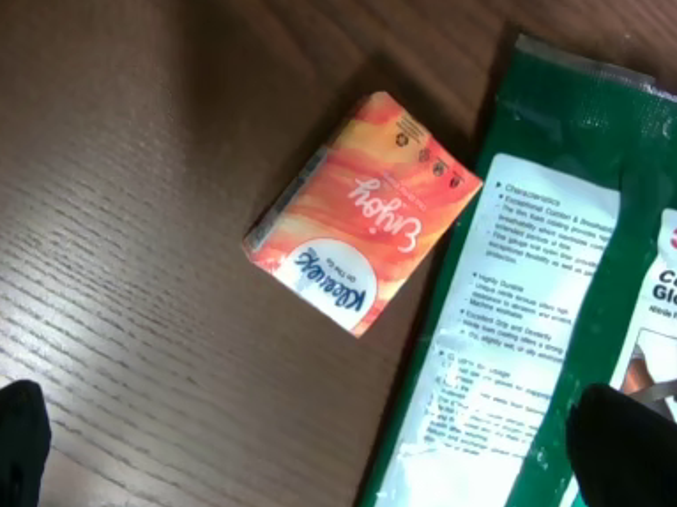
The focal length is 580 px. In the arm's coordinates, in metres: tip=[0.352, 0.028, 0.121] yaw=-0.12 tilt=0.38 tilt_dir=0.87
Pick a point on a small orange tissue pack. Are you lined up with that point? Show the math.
Small orange tissue pack: pixel (359, 218)
Going straight down, the gripper lands at: (227, 250)
Gap right in the image ≈ 0.043 m
Gap up in the image ≈ 0.015 m
Image right, in the arm's axes = (cos(yaw), sin(yaw)) = (cos(-0.12), sin(-0.12)) = (0.993, -0.120)
Image up, in the arm's axes = (-sin(yaw), cos(yaw)) = (0.120, 0.993)
Move = gap right × image right + gap up × image up = 0.043 × (0.993, -0.120) + 0.015 × (0.120, 0.993) = (0.044, 0.010) m
Target = tip + move = (0.352, 0.028) + (0.044, 0.010) = (0.396, 0.038) m
Distance to move = √(0.044² + 0.010²) = 0.045 m
Lined up (within 0.02 m)? 0.045 ≥ 0.02, so no
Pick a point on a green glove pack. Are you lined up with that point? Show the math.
Green glove pack: pixel (630, 228)
Going straight down, the gripper lands at: (227, 250)
Gap right in the image ≈ 0.150 m
Gap up in the image ≈ 0.010 m
Image right, in the arm's axes = (cos(yaw), sin(yaw)) = (cos(-0.12), sin(-0.12)) = (0.993, -0.120)
Image up, in the arm's axes = (-sin(yaw), cos(yaw)) = (0.120, 0.993)
Move = gap right × image right + gap up × image up = 0.150 × (0.993, -0.120) + 0.010 × (0.120, 0.993) = (0.150, -0.008) m
Target = tip + move = (0.352, 0.028) + (0.150, -0.008) = (0.502, 0.020) m
Distance to move = √(0.150² + (-0.008)²) = 0.150 m
Lined up (within 0.02 m)? 0.150 ≥ 0.02, so no
